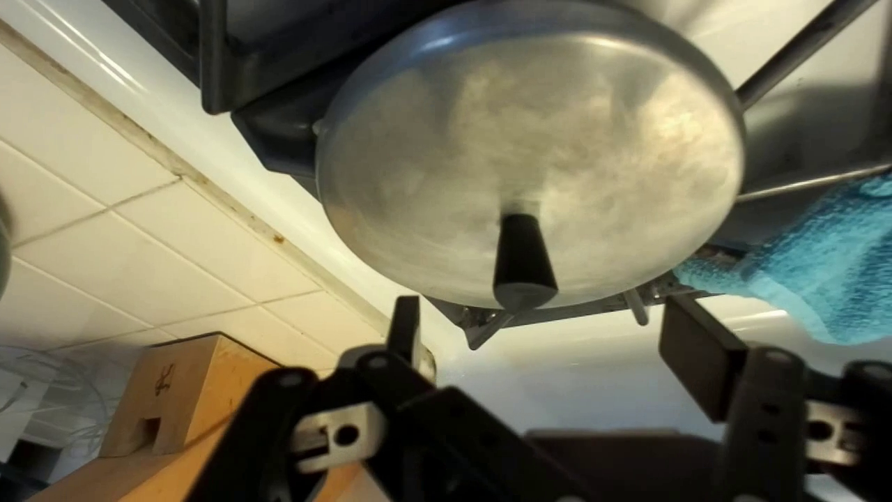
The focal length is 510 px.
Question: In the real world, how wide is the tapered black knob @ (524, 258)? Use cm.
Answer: I'd put it at 1.9 cm.

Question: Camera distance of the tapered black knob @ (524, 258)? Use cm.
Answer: About 17.6 cm from the camera.

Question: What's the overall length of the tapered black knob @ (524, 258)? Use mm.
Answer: Around 37 mm long.

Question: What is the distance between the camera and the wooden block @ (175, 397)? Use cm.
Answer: I'd say 37.5 cm.

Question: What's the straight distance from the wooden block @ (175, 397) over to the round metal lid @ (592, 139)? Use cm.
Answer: 35.6 cm

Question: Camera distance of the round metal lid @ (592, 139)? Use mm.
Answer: Estimated at 160 mm.

